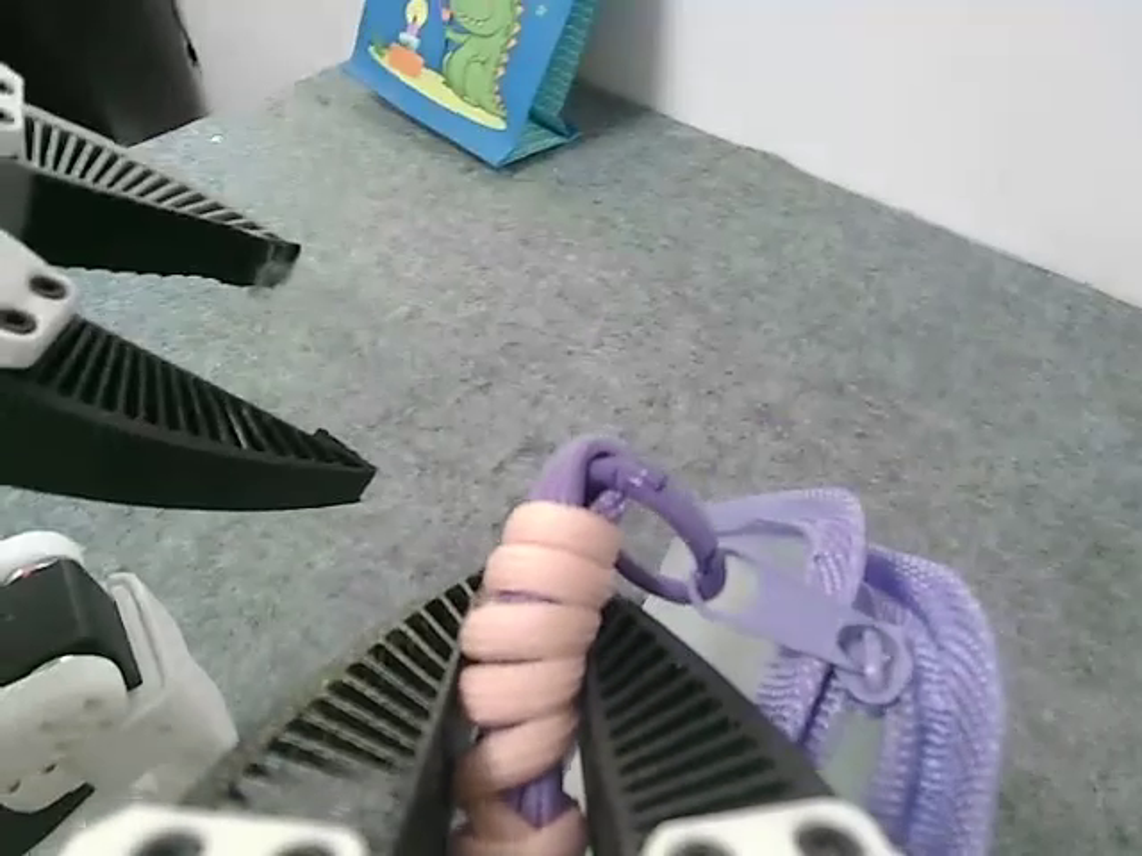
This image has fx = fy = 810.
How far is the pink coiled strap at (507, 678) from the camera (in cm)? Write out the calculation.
Real span ≈ 1.5 cm
Edge pixels: (462, 674), (581, 687)
Span in the image = √((581 − 462)² + (687 − 674)²) = 120 px
Depth = focal length × real span / span in the image = 810 × 1.5 / 120 = 10.1 cm
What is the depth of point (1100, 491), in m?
0.389
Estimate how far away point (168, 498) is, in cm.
14.6
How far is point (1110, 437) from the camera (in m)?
0.409
